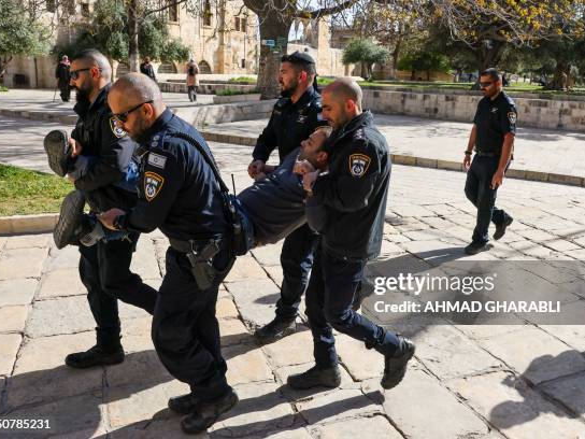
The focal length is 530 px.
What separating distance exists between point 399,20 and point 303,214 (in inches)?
455

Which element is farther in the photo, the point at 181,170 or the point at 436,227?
the point at 436,227

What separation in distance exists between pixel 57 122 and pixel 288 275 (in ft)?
43.6

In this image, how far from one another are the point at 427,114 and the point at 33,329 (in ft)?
54.6

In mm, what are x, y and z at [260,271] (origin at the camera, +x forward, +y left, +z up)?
(4897, 290, -478)

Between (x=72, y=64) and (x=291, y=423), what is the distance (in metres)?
2.38

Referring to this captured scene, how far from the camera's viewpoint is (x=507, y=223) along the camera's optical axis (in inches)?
222

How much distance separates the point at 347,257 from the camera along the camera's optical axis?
2.79 meters

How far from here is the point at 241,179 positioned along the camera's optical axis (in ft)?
27.4

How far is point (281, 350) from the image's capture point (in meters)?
3.57

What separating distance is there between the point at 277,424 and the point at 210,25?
43.7 metres

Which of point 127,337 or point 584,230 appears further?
point 584,230

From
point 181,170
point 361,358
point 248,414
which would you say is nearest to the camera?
point 181,170

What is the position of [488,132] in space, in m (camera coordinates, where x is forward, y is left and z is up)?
(5.18, -1.92, 0.85)

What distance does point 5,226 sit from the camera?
5.84 metres

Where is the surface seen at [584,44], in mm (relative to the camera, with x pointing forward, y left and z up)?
(21211, -11726, 7017)

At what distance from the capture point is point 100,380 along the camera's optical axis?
3195 millimetres

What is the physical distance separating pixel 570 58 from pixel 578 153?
44.4 ft

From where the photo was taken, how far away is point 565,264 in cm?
519

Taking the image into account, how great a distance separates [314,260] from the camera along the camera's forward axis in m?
3.09

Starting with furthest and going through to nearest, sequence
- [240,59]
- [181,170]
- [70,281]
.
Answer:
[240,59]
[70,281]
[181,170]

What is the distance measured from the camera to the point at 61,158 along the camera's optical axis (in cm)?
284

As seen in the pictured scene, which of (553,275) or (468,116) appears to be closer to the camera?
(553,275)
